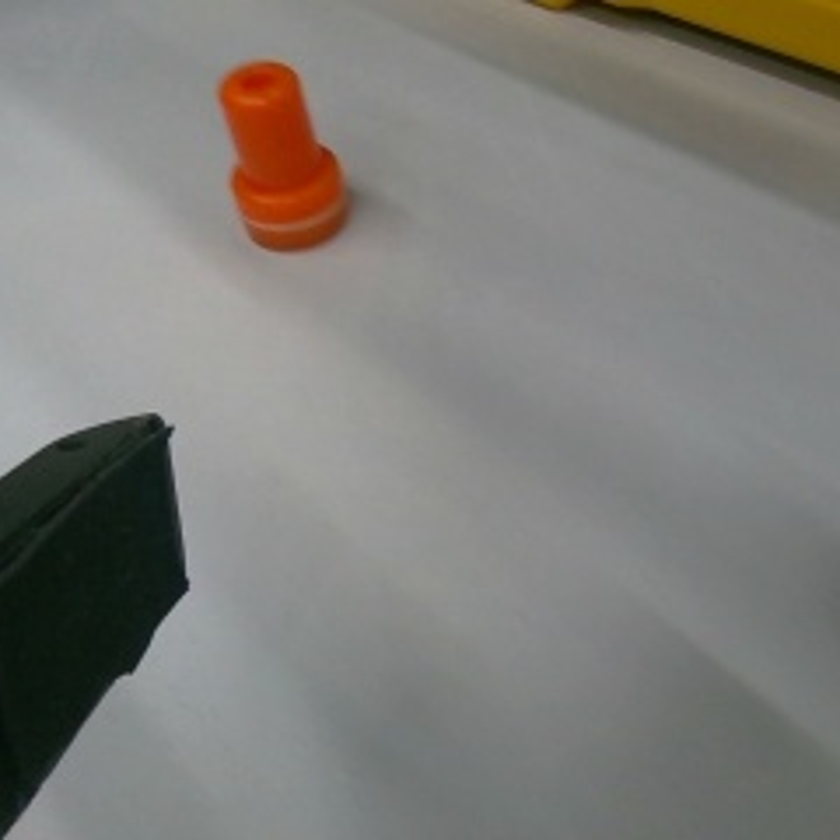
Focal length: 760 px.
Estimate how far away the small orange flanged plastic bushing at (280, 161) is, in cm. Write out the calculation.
Physical span: about 3.9 cm
Opposite edges: (249, 65), (308, 244)
Apparent span = sqrt((308 - 249)^2 + (244 - 65)^2) = 188 px
Distance from the camera = focal length * physical span / apparent span = 760 * 3.9 / 188 = 15.8 cm
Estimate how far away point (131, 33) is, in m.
0.249
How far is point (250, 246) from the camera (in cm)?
18.3
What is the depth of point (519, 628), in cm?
12.4
